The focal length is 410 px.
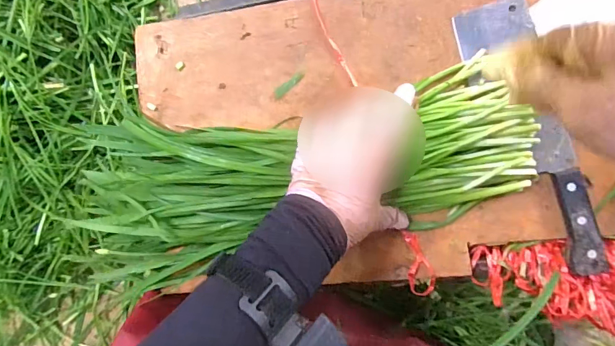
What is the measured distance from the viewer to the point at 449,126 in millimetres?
368

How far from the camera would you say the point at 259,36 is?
438 mm

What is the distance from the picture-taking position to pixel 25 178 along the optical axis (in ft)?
2.245

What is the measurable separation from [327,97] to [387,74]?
0.214 feet

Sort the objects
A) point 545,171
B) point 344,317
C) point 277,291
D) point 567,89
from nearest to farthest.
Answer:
1. point 567,89
2. point 277,291
3. point 545,171
4. point 344,317

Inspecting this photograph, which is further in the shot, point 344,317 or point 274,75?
point 344,317

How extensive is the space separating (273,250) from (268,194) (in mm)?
111

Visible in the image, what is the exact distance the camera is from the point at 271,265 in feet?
0.958

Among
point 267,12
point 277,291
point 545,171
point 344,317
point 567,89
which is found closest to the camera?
point 567,89

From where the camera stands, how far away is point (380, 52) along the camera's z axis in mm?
421

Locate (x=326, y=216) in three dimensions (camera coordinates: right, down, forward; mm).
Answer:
(15, 34, 317)

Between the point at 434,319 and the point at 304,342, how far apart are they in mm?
351

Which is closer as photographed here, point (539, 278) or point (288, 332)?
point (288, 332)

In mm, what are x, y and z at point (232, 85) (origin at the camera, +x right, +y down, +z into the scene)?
(-83, -96, 447)

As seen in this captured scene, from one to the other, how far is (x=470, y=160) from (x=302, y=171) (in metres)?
0.154

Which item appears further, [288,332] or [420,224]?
[420,224]

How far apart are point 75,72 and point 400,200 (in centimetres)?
64.4

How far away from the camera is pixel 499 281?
1.315ft

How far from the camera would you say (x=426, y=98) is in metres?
0.396

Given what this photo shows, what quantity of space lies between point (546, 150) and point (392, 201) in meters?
0.158

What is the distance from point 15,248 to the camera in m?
0.686

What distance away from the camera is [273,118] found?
0.440 meters

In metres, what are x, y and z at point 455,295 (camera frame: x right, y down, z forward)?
(0.208, 0.171, 0.572)
